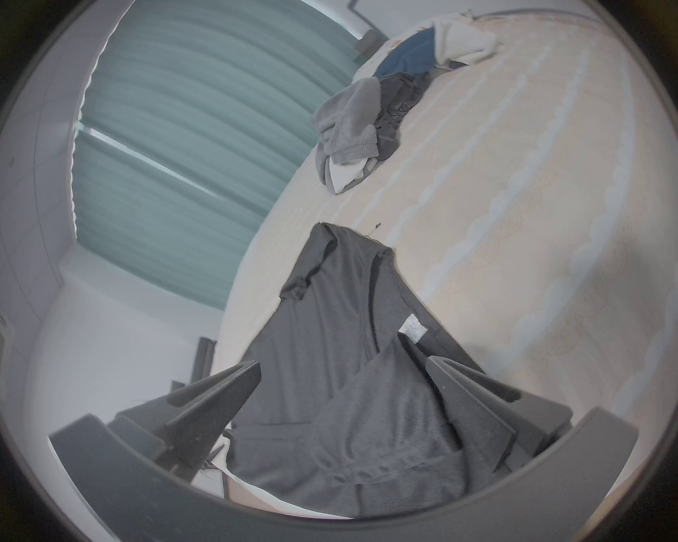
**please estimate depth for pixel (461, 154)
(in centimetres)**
15.7cm.

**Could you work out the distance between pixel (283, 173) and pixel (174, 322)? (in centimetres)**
225.7cm.

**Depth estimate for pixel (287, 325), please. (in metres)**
0.308m.

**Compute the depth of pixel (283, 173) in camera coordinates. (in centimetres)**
141.2cm.

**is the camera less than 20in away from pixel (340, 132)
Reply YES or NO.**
YES.

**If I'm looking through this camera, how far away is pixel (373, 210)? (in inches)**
9.7in.

